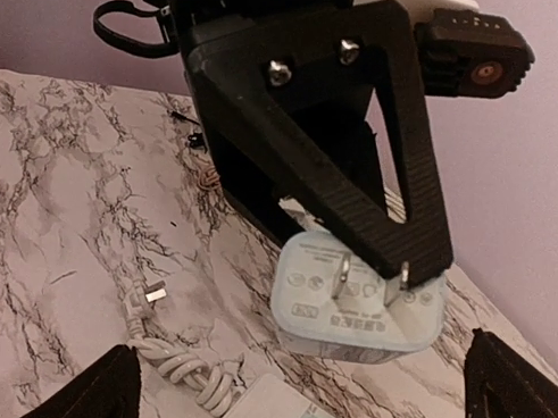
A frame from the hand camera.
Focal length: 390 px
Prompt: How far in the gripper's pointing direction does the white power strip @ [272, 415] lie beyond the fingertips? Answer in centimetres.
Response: 7.9

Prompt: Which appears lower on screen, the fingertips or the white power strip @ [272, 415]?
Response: the white power strip @ [272, 415]

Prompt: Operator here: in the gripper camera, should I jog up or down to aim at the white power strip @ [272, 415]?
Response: down

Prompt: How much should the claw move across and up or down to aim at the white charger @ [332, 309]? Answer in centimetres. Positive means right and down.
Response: 0.8, -2.2

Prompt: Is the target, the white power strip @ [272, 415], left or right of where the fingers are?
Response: left

